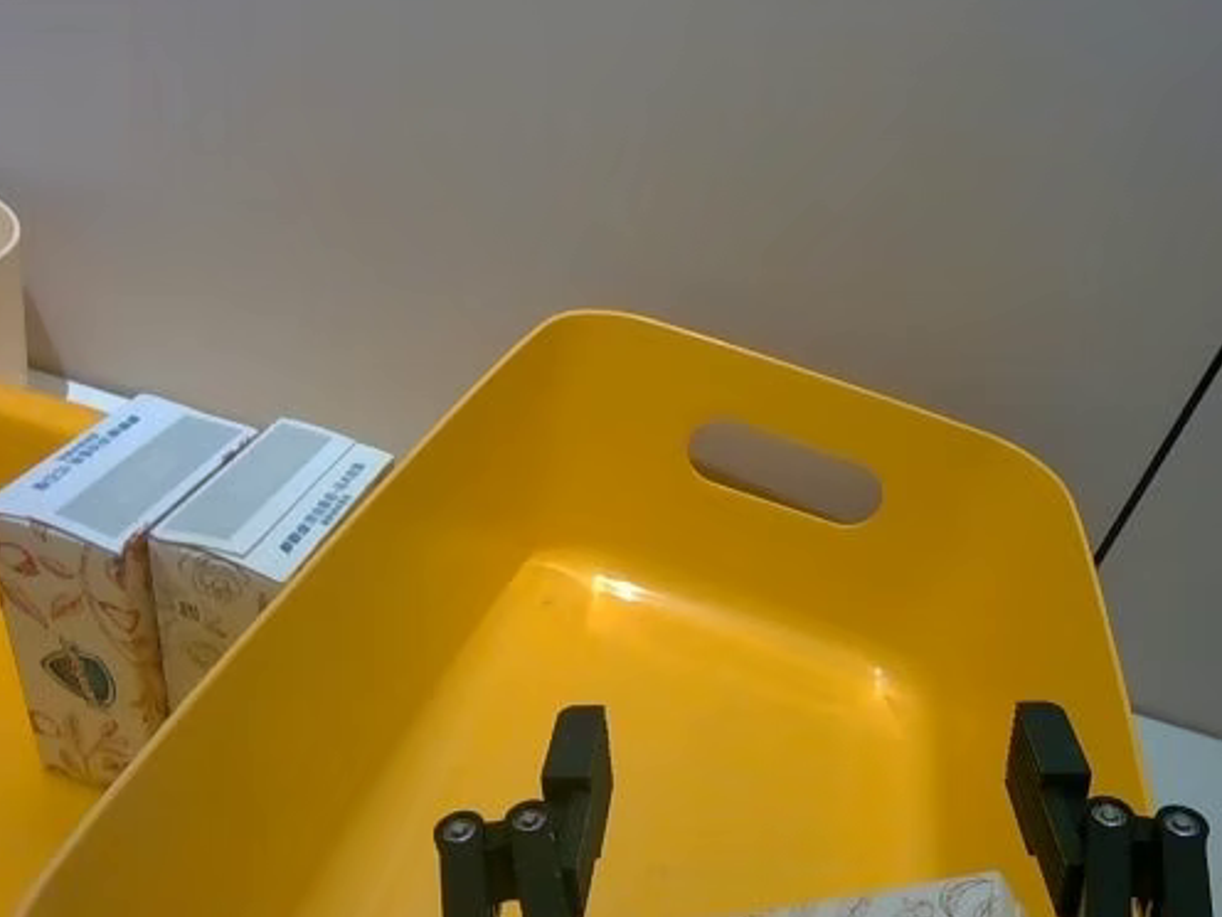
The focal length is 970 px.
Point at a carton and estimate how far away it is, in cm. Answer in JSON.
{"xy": [67, 528], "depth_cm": 22.5}
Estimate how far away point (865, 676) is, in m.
0.42
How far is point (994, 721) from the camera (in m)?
0.35
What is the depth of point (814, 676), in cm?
41.4
